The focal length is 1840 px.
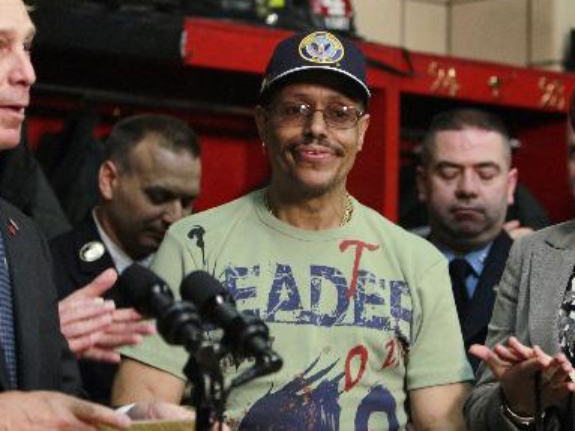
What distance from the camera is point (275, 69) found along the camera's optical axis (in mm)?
3841

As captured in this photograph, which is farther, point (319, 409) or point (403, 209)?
point (403, 209)

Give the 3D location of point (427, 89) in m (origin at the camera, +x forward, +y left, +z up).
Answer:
(6.32, -0.48, 0.43)

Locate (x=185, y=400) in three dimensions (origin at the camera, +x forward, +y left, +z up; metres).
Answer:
(3.69, 0.20, -0.37)

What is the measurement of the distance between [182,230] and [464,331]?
1227mm

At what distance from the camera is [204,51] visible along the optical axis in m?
5.74

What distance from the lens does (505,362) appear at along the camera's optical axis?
10.8 ft

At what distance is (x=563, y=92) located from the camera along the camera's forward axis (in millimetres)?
6773

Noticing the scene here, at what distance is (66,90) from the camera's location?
591 cm

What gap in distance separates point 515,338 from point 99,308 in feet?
2.54

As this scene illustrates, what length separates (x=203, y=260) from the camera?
3683 mm

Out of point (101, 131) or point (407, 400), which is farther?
point (101, 131)

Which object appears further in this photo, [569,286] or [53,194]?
[53,194]

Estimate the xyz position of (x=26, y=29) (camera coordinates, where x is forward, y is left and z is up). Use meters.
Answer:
(3.18, 0.45, 0.32)

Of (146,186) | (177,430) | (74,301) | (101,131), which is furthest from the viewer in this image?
(101,131)

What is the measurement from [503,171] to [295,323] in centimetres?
198

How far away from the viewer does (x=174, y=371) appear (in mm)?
3652

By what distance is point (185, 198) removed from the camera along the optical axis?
17.5 ft

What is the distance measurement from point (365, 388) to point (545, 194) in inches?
132

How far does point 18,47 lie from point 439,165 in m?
2.47

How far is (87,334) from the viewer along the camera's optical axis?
3323 millimetres

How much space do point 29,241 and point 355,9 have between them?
4.19 m

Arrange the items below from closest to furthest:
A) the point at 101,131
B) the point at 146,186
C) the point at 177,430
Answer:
the point at 177,430
the point at 146,186
the point at 101,131
